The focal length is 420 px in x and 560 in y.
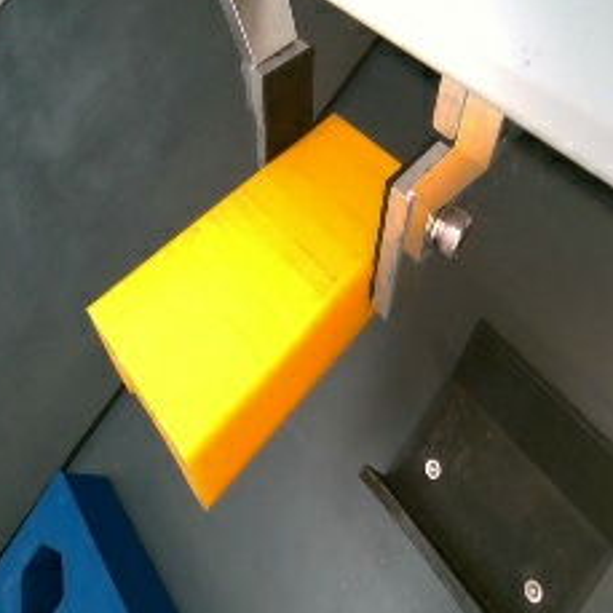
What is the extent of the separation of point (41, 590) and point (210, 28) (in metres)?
0.364

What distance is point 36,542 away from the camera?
0.315 metres

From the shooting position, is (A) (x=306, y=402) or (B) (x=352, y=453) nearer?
(B) (x=352, y=453)

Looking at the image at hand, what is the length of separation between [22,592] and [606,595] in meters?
0.396

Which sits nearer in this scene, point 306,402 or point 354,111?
point 306,402

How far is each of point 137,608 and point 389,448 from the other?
195mm

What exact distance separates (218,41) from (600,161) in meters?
0.346

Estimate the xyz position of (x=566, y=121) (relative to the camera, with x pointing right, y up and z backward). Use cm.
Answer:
(4.1, 2.2, -6.5)

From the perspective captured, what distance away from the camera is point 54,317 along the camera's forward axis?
355 mm

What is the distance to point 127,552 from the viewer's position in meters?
0.319

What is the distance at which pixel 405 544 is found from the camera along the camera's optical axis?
11.07 inches

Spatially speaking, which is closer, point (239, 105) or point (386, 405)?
point (386, 405)

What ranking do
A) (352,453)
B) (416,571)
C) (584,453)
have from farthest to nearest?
(352,453)
(416,571)
(584,453)

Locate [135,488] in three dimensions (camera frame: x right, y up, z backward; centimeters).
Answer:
(-14.7, -11.8, -35.7)

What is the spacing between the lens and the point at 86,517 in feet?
1.021

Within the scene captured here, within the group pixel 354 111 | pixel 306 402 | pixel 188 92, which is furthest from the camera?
pixel 354 111

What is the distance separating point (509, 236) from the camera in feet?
1.026

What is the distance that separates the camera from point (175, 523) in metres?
0.337

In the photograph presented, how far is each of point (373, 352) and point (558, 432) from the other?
0.128 meters

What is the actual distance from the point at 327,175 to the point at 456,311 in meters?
0.199

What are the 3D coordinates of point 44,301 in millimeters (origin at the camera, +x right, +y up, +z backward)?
(-220, 3, -350)

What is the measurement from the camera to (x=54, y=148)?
33.3cm

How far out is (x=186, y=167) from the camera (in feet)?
1.191
